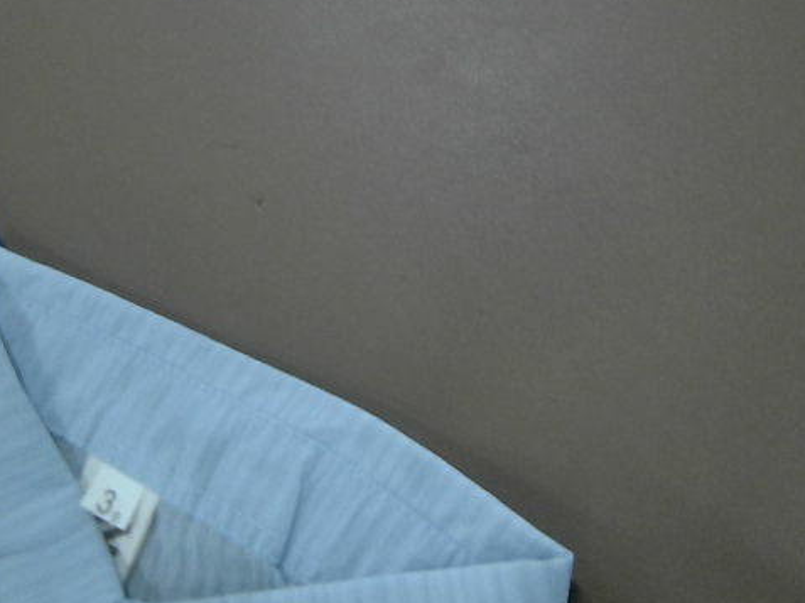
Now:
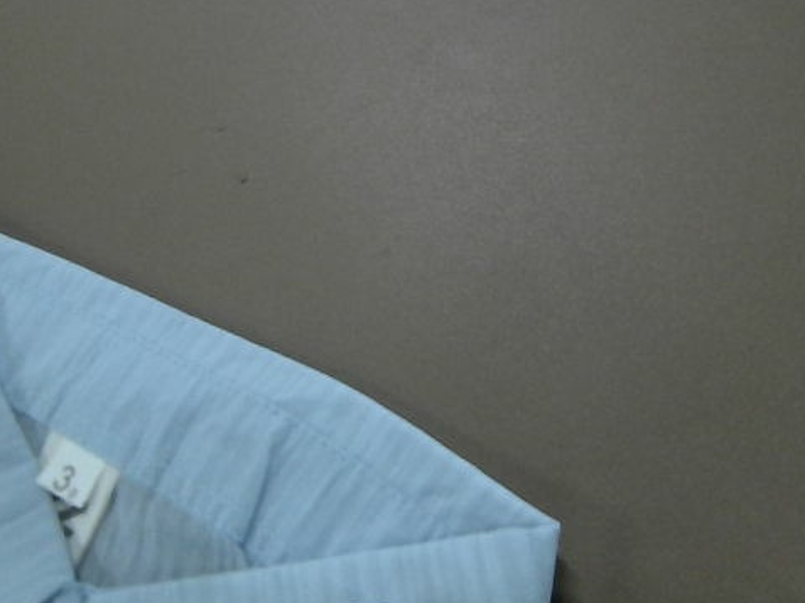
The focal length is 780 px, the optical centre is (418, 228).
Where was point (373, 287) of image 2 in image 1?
[392, 314]
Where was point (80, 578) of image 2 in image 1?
[128, 594]
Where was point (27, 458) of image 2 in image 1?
[69, 482]
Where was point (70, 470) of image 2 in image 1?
[111, 494]
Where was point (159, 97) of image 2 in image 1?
[168, 111]
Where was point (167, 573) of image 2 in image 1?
[210, 589]
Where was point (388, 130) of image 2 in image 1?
[401, 150]
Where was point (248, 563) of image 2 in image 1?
[285, 581]
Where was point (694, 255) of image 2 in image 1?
[701, 285]
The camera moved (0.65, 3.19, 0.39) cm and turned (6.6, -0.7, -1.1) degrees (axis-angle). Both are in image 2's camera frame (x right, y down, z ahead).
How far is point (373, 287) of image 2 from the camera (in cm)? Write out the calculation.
Match in image 1: (392, 314)
Lens distortion: small
With the camera's turn undone = (392, 314) rotated by (-6.6, 0.7, 1.1) degrees = (399, 406)
Disparity in y = 406 - 287 = 119 px
Pixels from centre = 406 - 228 = 178 px
Depth = (focal length * move down - pixels from centre * move ahead) / disparity = (780 * 3.19 - 178 * 0.39) / 119 = (2488.2 - 69.42) / 119 = 2418.78 / 119 = 20.3 cm
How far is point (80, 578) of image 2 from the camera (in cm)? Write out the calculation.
Match in image 1: (128, 594)
Lens distortion: small
With the camera's turn undone = (128, 594) rotated by (-6.6, 0.7, 1.1) degrees = (112, 702)
Disparity in y = 702 - 578 = 124 px
Pixels from centre = 702 - 228 = 474 px
Depth = (focal length * move down - pixels from centre * move ahead) / disparity = (780 * 3.19 - 474 * 0.39) / 124 = (2488.2 - 184.86) / 124 = 2303.34 / 124 = 18.6 cm
